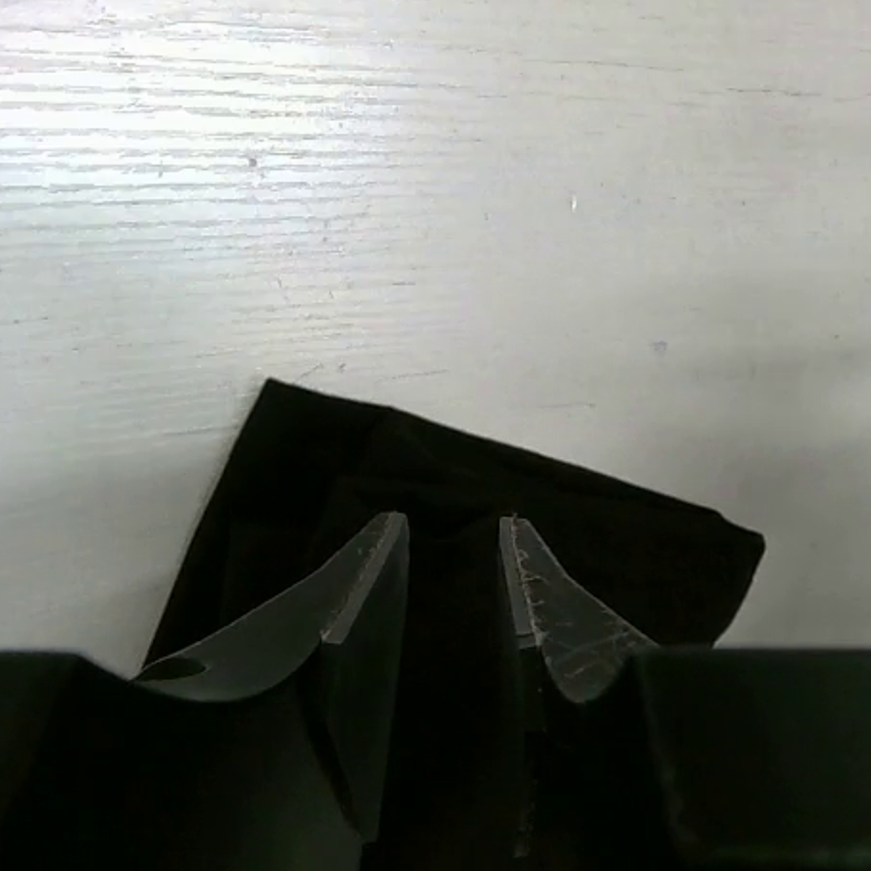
fingertips to the fabric at (x=320, y=462) under 8 cm? Answer yes or no.

Yes.

